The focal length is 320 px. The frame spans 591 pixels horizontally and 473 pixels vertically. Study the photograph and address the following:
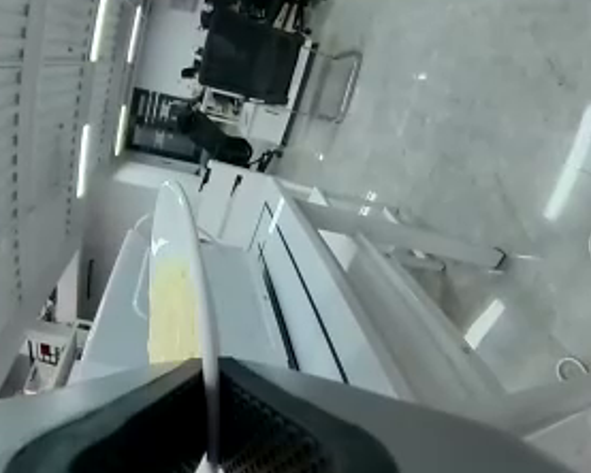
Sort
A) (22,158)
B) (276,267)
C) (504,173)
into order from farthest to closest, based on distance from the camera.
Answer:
(22,158) → (504,173) → (276,267)

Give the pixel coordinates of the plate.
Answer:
(176, 269)

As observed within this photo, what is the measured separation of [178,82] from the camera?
419.2 centimetres

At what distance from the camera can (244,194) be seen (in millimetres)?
1227

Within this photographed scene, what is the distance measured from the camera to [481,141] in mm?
1081

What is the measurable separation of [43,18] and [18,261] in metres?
3.059

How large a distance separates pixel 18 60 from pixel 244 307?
3661mm

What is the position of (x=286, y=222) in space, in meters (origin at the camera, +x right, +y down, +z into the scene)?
(-0.013, -0.022, 0.535)

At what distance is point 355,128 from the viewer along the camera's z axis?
1920 mm

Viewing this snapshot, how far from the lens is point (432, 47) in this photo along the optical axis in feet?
4.374

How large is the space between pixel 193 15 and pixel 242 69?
3227 millimetres

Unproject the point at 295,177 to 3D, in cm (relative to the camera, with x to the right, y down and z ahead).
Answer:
(0.8, -48.5, 269.0)

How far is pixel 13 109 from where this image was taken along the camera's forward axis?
2.377 m

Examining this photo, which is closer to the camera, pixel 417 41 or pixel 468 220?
pixel 468 220

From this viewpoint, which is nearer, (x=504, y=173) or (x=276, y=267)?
(x=276, y=267)

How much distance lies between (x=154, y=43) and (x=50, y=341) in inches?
178.32

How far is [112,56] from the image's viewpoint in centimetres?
356.4

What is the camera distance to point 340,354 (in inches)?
13.12
